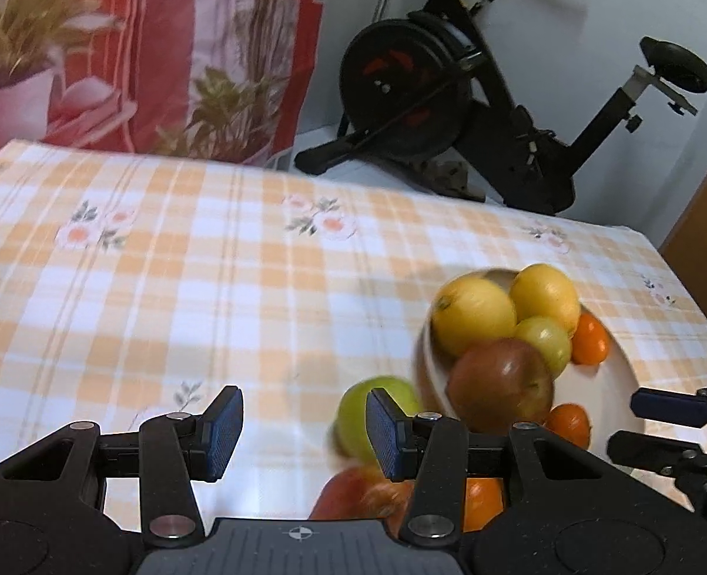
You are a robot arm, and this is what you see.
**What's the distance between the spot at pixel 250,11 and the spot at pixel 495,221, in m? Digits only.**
0.55

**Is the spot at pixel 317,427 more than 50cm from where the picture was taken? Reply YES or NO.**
NO

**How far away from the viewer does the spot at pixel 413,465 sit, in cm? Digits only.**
10

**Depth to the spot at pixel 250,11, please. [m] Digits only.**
0.64

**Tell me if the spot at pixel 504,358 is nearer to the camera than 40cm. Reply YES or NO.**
YES

